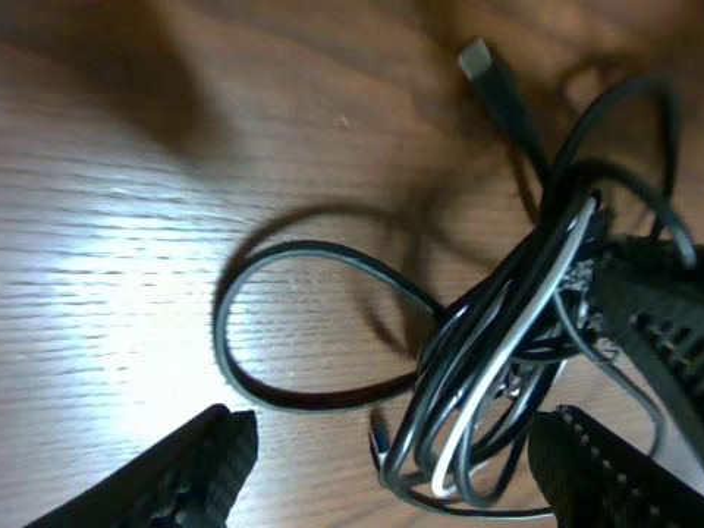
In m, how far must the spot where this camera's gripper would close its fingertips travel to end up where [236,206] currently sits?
0.073

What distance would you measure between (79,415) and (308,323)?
0.073 metres

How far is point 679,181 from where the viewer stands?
0.621ft

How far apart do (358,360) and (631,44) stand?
5.62 inches

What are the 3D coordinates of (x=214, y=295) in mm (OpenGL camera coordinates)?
(-40, -9, -145)

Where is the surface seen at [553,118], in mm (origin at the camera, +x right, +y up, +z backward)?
(67, 48, -152)

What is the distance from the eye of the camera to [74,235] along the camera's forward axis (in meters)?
0.123

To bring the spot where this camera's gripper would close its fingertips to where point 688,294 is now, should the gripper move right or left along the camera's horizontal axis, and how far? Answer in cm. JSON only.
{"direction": "right", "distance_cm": 7.9}

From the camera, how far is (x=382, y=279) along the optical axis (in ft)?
0.523

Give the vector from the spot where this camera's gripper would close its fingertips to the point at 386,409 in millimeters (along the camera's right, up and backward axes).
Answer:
(7, -27, -104)

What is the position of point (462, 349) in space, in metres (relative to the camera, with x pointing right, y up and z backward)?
(0.027, -0.021, -0.116)

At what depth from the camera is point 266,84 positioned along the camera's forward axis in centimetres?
11.9

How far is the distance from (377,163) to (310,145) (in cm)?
2.1

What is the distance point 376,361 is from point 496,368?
75 mm

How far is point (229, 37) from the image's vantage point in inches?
4.39

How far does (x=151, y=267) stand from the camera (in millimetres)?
134

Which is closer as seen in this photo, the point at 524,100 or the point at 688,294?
the point at 688,294

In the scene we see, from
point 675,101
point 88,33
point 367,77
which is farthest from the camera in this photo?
point 675,101

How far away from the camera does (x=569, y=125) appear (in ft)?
0.511

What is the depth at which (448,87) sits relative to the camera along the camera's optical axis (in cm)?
13.5

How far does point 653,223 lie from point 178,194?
0.622 feet

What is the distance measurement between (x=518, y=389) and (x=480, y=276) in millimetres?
44

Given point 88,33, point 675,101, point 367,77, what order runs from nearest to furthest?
1. point 88,33
2. point 367,77
3. point 675,101

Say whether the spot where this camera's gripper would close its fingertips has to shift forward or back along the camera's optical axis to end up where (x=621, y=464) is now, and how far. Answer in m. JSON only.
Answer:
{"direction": "back", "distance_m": 0.028}

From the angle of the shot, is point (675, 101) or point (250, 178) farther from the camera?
point (675, 101)

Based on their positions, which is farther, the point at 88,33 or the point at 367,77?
the point at 367,77

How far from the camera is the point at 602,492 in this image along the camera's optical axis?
7.2cm
